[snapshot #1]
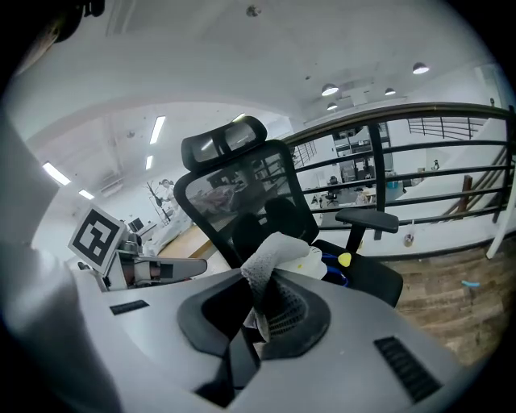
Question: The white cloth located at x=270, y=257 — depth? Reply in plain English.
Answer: About 0.092 m.

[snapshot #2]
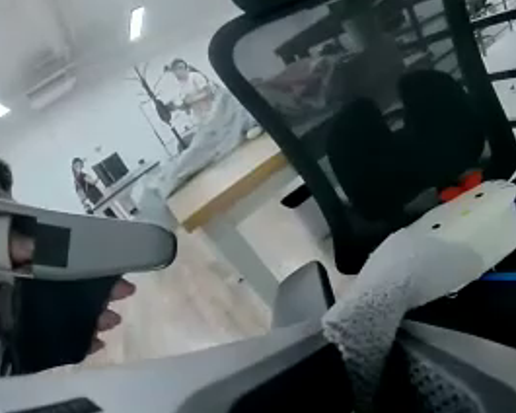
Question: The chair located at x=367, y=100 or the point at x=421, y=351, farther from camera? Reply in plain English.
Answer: The chair located at x=367, y=100, I'd say.

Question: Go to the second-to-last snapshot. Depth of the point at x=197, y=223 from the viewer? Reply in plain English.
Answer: Roughly 0.424 m from the viewpoint.

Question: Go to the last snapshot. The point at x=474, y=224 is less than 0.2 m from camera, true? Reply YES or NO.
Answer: NO

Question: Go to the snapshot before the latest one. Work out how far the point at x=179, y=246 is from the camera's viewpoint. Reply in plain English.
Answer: It's roughly 0.504 m from the lens.

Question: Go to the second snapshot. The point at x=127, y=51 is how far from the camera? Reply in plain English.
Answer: Looks like 4.579 m.

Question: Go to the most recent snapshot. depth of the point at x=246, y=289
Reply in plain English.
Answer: Estimated at 1.713 m.

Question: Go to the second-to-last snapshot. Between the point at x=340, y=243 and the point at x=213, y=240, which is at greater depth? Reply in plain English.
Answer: The point at x=340, y=243 is the farther one.

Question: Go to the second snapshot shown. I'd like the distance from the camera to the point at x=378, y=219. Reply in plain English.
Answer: Close to 0.542 m.

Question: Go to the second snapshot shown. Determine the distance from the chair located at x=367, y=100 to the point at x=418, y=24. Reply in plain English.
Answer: They're about 0.190 m apart.

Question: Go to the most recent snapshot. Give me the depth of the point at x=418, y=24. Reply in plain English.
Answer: Maybe 0.444 m.

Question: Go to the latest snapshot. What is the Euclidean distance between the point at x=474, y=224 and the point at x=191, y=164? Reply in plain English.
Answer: They're about 0.728 m apart.

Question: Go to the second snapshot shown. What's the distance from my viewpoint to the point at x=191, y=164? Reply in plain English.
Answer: Roughly 0.864 m.

